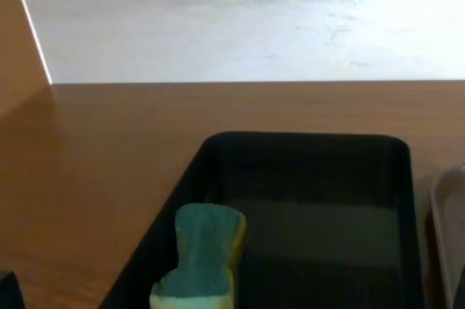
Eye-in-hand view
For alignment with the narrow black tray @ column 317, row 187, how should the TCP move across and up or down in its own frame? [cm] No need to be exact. right: 7, down: 15
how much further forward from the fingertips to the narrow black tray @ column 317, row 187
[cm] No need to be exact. 27
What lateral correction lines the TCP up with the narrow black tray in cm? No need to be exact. right: 7
